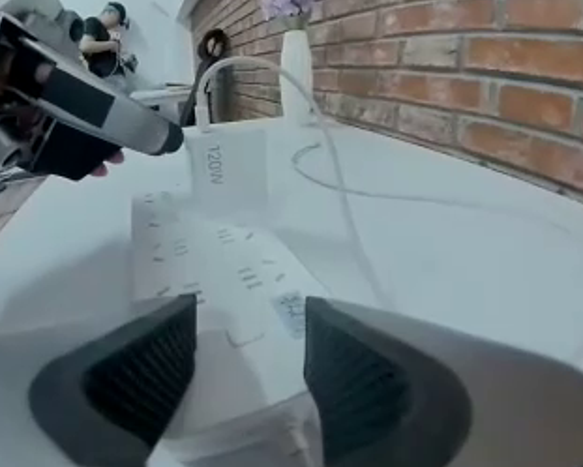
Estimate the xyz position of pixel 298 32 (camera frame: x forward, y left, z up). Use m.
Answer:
(0.507, -0.029, 0.425)

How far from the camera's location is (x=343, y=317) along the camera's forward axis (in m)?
0.10

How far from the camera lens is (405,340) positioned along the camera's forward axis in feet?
0.28

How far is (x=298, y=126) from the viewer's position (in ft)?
2.02

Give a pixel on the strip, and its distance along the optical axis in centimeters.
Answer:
[244, 329], 12.9 centimeters

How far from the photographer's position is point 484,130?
0.36 metres

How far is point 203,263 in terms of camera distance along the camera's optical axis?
0.15 meters

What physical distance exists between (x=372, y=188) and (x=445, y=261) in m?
0.14

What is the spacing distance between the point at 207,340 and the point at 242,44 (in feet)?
4.38

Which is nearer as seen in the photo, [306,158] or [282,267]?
[282,267]

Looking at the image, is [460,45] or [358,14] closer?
[460,45]

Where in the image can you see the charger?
(227, 173)

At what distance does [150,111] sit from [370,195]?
0.787 ft

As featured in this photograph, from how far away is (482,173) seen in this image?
1.176 feet

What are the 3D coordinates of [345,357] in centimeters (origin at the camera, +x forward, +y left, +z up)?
(9.4, -1.8, -4.1)

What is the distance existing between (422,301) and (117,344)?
0.17 meters

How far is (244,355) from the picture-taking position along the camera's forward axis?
12.1 centimetres

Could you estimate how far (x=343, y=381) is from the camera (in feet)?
0.31

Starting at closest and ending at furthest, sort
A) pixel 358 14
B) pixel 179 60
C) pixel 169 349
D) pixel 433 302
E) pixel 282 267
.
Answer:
pixel 169 349, pixel 282 267, pixel 433 302, pixel 358 14, pixel 179 60
